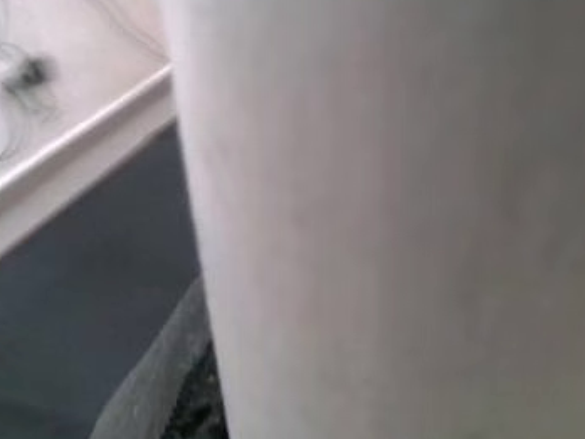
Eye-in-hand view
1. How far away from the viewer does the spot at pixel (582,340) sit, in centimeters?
4.9 cm
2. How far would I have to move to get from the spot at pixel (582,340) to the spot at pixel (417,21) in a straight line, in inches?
1.0 in
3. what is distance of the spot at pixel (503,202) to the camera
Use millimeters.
44 mm
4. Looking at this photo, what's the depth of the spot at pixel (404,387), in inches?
2.1 in
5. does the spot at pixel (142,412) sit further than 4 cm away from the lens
yes
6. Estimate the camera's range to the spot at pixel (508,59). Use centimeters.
4.0 cm
